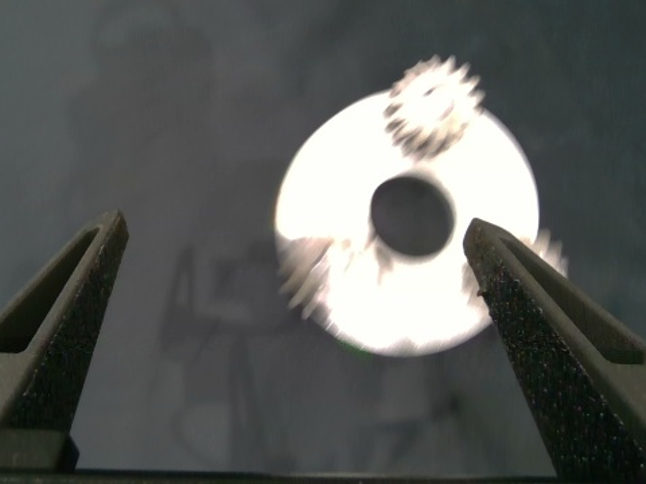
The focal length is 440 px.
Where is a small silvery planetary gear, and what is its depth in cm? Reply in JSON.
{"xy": [435, 98], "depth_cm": 22.8}
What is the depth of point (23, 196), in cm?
23.2
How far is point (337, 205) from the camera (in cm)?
22.9
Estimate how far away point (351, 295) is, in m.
0.231
